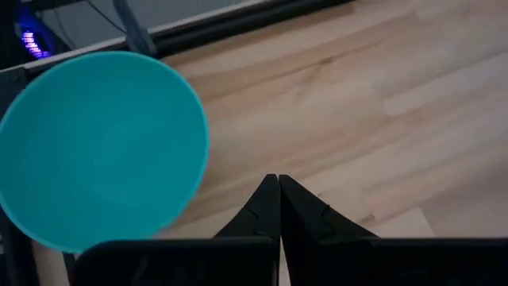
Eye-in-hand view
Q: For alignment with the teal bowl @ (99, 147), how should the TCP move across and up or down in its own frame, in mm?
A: The gripper should go 156 millimeters left and 27 millimeters down.
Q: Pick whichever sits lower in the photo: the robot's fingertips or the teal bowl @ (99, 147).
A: The robot's fingertips are lower in the photo.
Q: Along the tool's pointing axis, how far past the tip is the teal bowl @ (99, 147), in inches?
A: Estimated 4.9 inches.
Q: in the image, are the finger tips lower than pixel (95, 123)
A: Yes.
